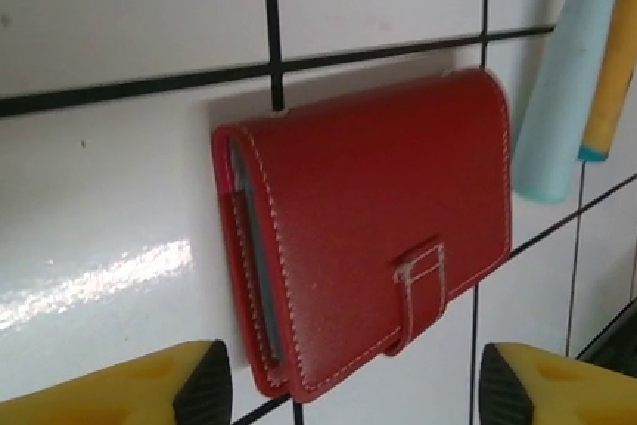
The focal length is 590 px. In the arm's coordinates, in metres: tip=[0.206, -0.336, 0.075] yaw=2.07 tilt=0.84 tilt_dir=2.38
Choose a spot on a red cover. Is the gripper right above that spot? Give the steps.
Red cover: at (381, 188)
Spot straight below the gripper: (150, 255)
Gap right in the picture ≈ 0.060 m
Gap up in the picture ≈ 0.008 m
Picture right, in the arm's axes = (cos(yaw), sin(yaw)) = (cos(2.07), sin(2.07)) = (-0.479, 0.878)
Picture up, in the arm's axes = (-sin(yaw), cos(yaw)) = (-0.878, -0.479)
Move = gap right · picture right + gap up · picture up = 0.060 · (-0.479, 0.878) + 0.008 · (-0.878, -0.479) = (-0.036, 0.049) m
Goal = tip + move = (0.206, -0.336) + (-0.036, 0.049) = (0.170, -0.287) m
Distance to move = √((-0.036)² + 0.049²) = 0.061 m
Lined up (within 0.02 m)? 0.061 ≥ 0.02, so no
